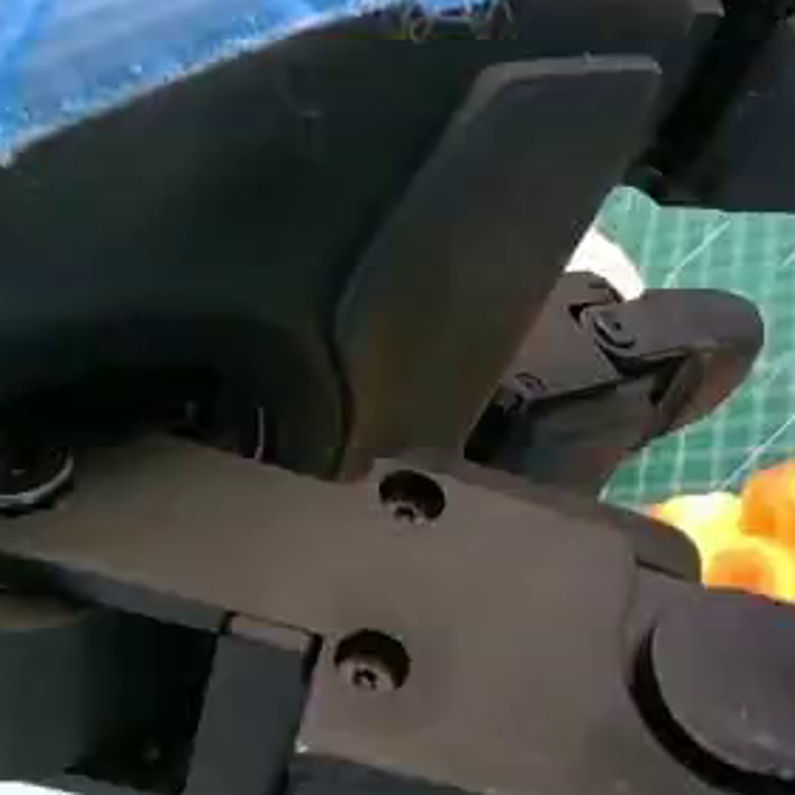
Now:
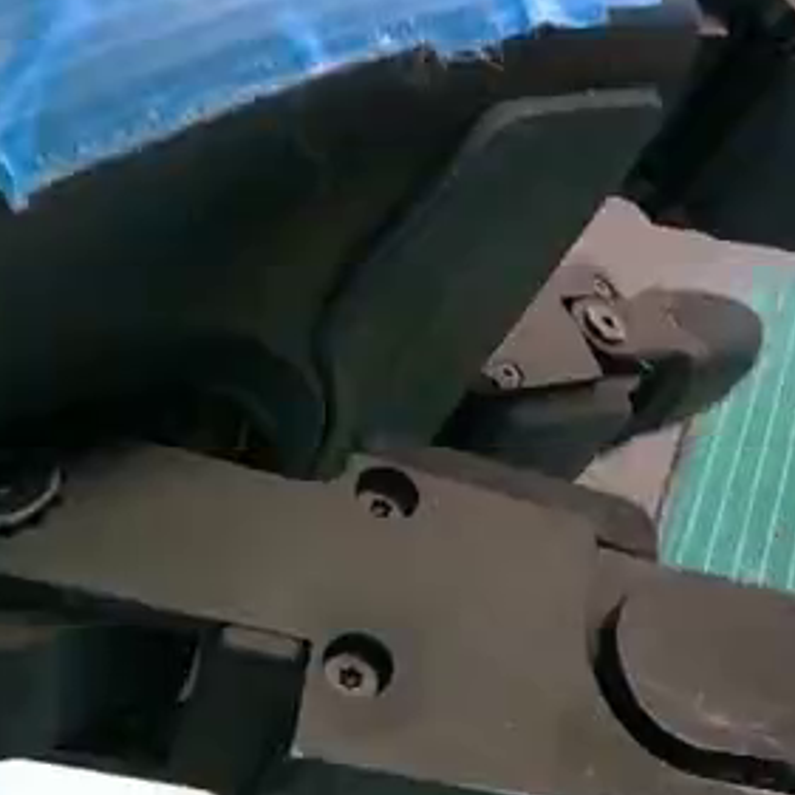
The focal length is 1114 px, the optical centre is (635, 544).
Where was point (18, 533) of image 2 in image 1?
on the gripper
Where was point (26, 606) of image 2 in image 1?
on the gripper
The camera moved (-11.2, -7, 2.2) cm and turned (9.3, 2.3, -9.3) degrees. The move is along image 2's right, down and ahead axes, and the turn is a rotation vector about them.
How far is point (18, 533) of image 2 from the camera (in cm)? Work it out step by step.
In image 1: it moves with the camera, so can't triangulate
Depth by eye ≈ 5.9 cm
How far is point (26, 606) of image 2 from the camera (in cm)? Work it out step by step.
In image 1: it moves with the camera, so can't triangulate
Depth by eye ≈ 6.1 cm
